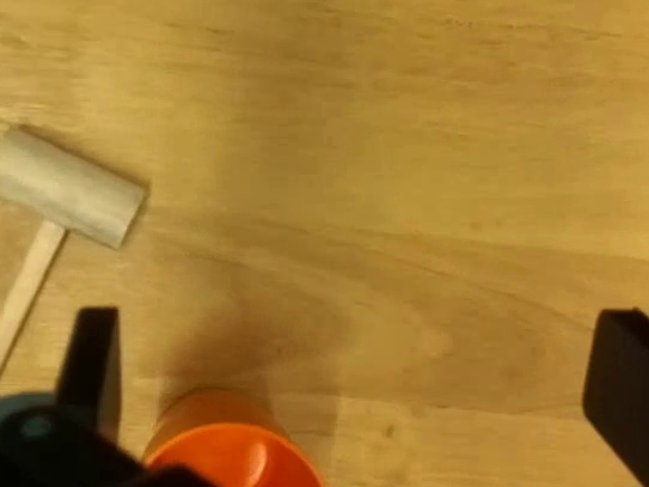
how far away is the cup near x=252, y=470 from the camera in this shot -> 38.4 cm.
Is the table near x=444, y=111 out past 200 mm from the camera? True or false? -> True.
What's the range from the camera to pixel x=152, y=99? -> 36.9 cm.
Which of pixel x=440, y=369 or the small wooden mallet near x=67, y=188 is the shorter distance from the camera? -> The small wooden mallet near x=67, y=188.
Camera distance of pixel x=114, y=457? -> 10.4 cm.
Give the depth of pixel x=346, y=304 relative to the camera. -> 39.3 cm.
